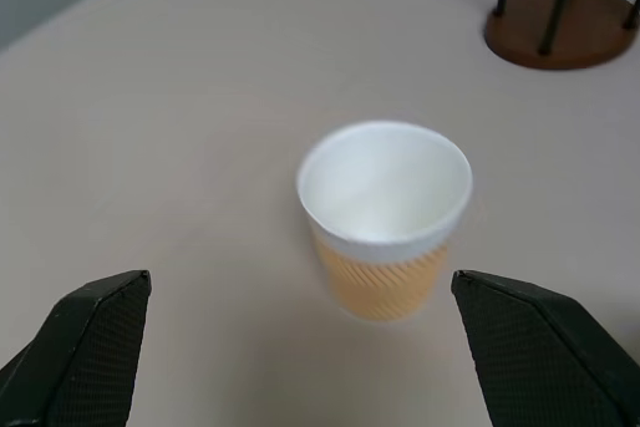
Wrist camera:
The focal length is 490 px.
Does a 0.03 m opening suffice to grasp the mid-table cup across its width? Yes or no?
Answer:
no
Range to the mid-table cup (m)? Answer in a sentence.
Answer:
It's about 0.238 m away.
